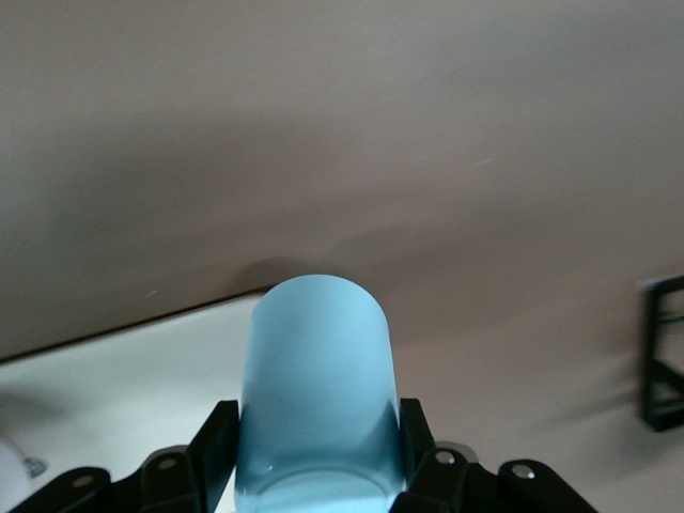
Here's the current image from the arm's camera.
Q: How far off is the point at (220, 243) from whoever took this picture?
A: 230 mm
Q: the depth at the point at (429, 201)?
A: 240 mm
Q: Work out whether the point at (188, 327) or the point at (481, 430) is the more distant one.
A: The point at (481, 430)
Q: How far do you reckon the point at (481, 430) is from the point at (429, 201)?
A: 187 mm
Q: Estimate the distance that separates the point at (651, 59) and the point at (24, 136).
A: 331 mm
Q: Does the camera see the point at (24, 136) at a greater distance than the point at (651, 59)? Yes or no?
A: No
